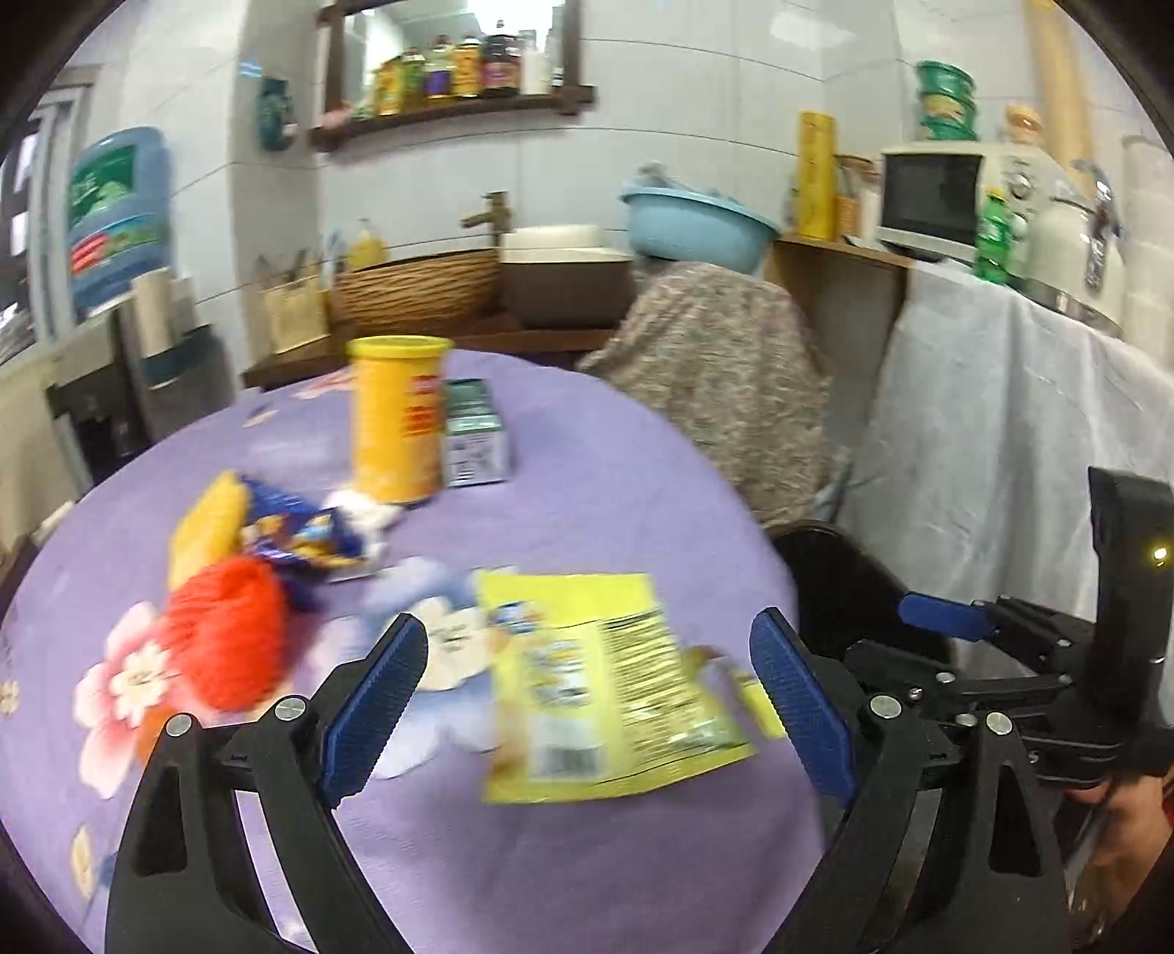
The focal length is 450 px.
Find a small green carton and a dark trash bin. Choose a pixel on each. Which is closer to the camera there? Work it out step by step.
Small green carton: pixel (478, 434), depth ≈ 31.4 cm
Dark trash bin: pixel (844, 580), depth ≈ 52.4 cm
Compare the depths: 31.4 < 52.4
Closer to the camera: small green carton
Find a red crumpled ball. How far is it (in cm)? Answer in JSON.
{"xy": [224, 635], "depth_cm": 15.8}
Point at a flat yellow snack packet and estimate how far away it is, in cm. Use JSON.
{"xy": [588, 683], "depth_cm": 19.3}
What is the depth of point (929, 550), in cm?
53.0
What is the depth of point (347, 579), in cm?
24.6
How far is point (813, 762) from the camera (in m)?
0.07
